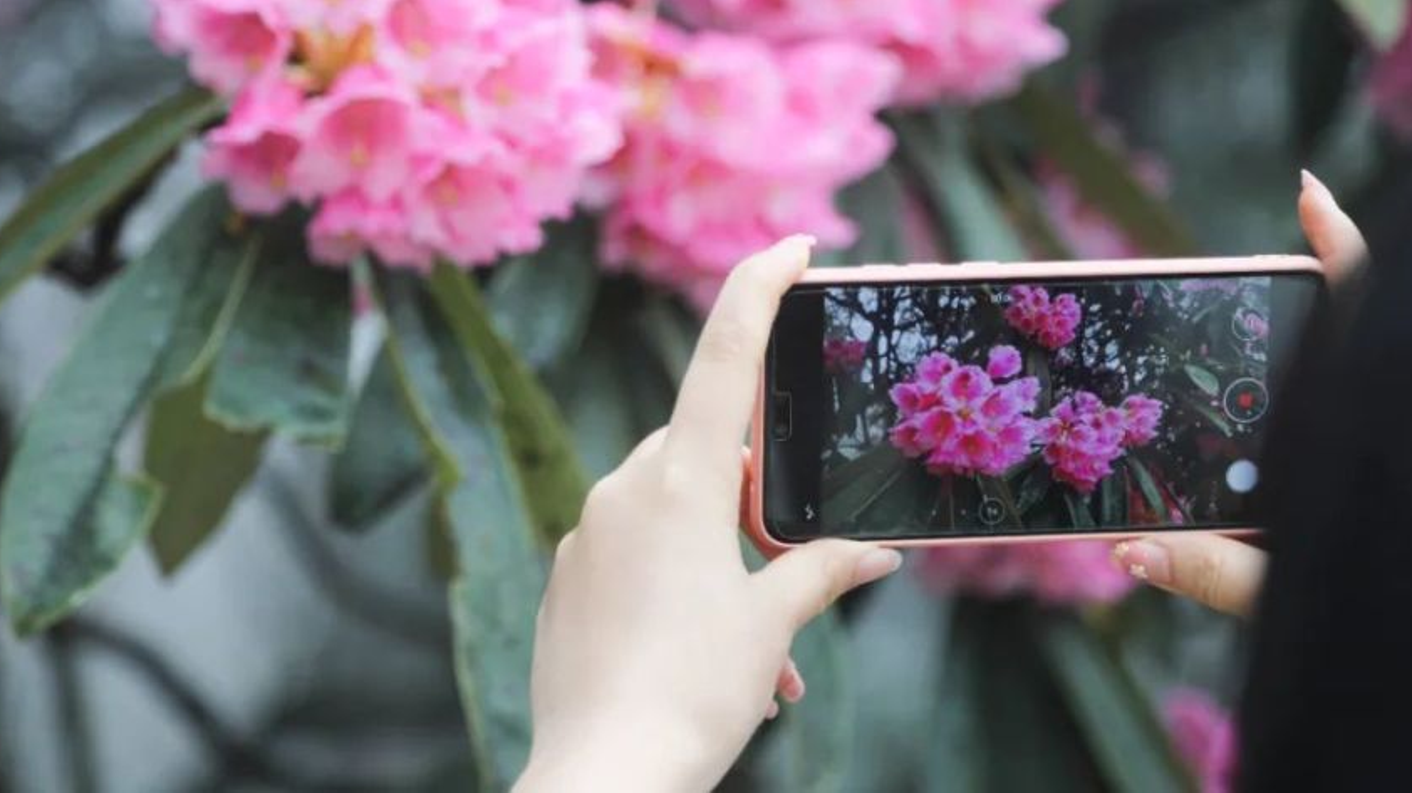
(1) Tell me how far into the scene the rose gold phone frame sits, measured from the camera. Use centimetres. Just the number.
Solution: 71.5
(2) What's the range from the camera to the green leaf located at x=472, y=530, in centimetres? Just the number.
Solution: 85.5
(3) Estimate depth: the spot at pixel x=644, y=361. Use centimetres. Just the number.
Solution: 101.0
